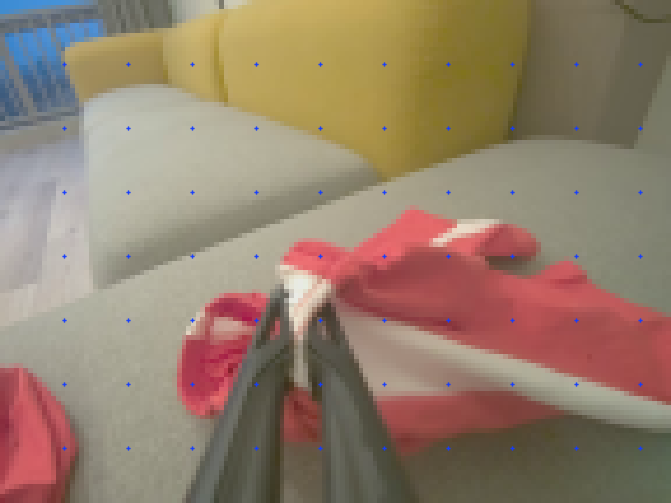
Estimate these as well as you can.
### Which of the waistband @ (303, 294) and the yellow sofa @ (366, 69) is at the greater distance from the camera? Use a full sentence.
When the waistband @ (303, 294) and the yellow sofa @ (366, 69) are compared by camera distance, the farther is the yellow sofa.

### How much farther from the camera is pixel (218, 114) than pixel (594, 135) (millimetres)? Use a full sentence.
Pixel (218, 114) is farther from the camera than pixel (594, 135) by 393 mm.

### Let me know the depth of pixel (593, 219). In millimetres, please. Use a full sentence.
In camera coordinates, pixel (593, 219) has a depth of 381 mm.

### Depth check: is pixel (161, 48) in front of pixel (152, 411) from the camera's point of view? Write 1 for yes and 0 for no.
0

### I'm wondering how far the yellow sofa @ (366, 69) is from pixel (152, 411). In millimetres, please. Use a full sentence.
The vector from pixel (152, 411) to the yellow sofa @ (366, 69) has a length of 660 mm.

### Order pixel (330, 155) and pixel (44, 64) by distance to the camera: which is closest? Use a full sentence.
Measured from the camera, the closer of pixel (330, 155) and pixel (44, 64) is pixel (330, 155).

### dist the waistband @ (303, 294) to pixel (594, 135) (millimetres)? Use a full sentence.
Measured point to point, the waistband @ (303, 294) and pixel (594, 135) are 774 mm apart.

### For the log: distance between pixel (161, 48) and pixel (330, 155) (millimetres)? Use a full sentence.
The distance from pixel (161, 48) to pixel (330, 155) is 1968 mm.

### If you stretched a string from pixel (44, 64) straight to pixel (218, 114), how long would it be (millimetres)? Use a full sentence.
The segment joining pixel (44, 64) and pixel (218, 114) has a length of 2573 mm.

